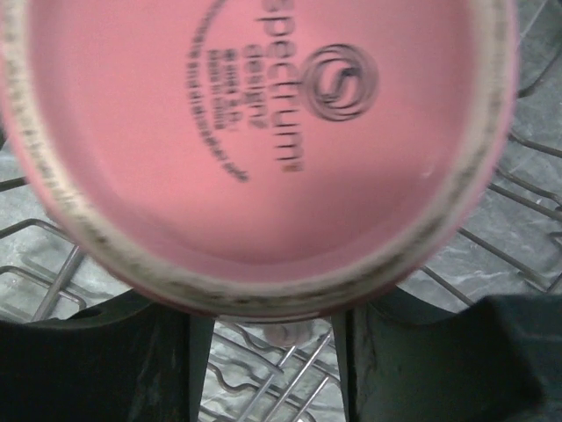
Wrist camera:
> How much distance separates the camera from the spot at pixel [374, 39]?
5.3 centimetres
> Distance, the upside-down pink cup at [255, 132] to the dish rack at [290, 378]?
19.4 centimetres
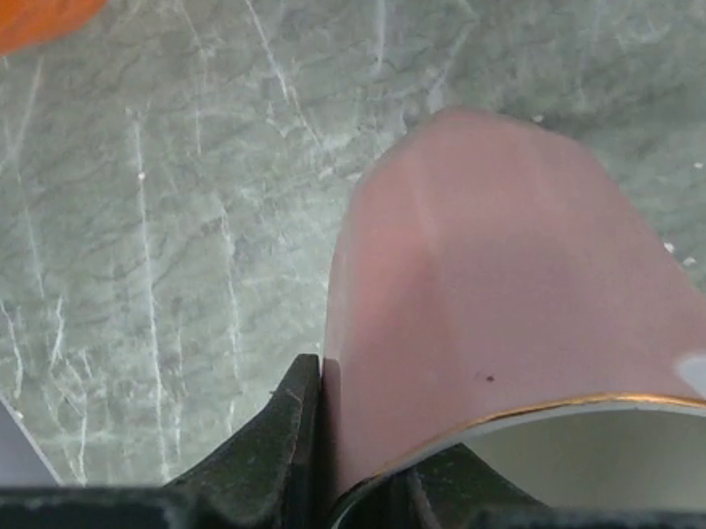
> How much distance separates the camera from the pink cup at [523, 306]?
9.5 centimetres
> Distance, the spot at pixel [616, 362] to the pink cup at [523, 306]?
1.6 centimetres
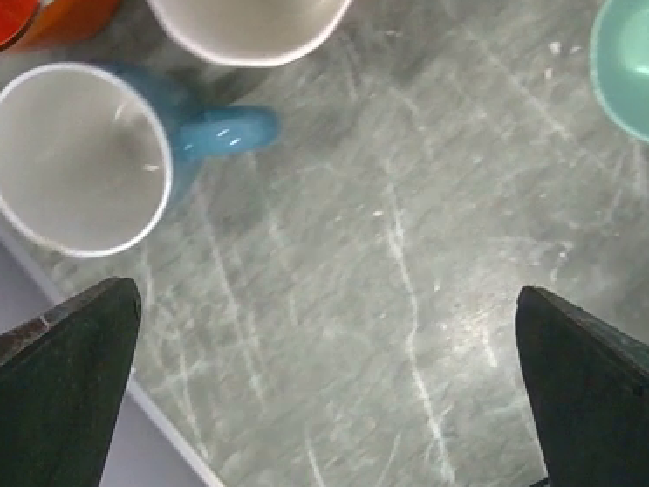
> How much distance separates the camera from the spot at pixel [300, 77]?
36.2 centimetres
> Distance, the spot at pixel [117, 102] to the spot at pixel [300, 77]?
10.4 centimetres
